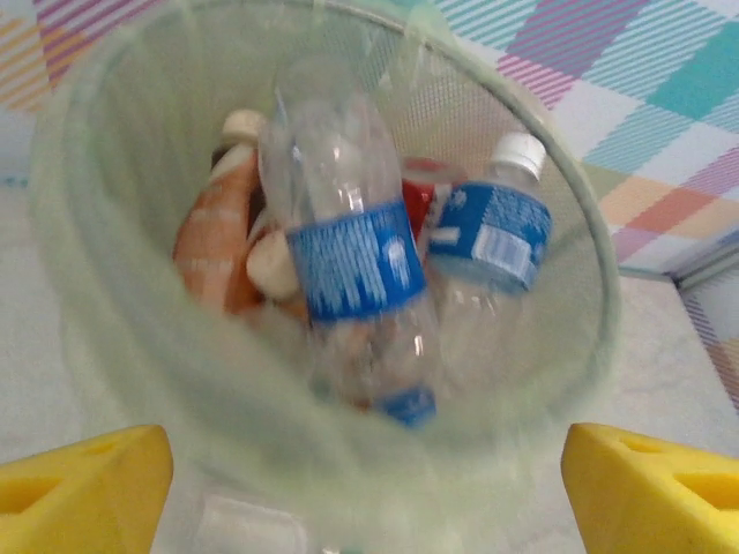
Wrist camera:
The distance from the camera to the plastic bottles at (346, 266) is 18 cm.
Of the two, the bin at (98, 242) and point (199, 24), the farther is point (199, 24).
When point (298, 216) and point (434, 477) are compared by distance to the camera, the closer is point (434, 477).
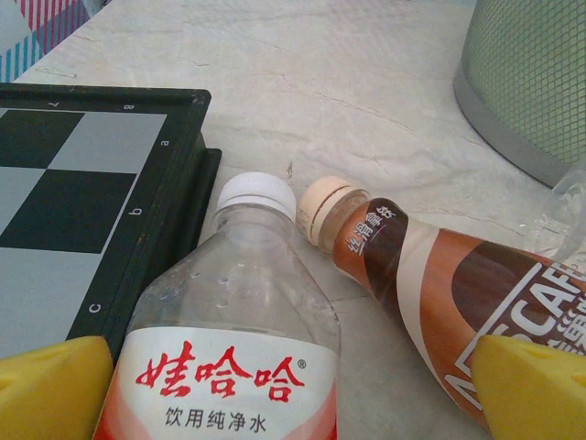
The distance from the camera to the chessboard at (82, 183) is 15 cm.
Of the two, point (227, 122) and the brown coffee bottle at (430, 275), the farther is point (227, 122).
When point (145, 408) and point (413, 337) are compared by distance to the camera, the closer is point (145, 408).
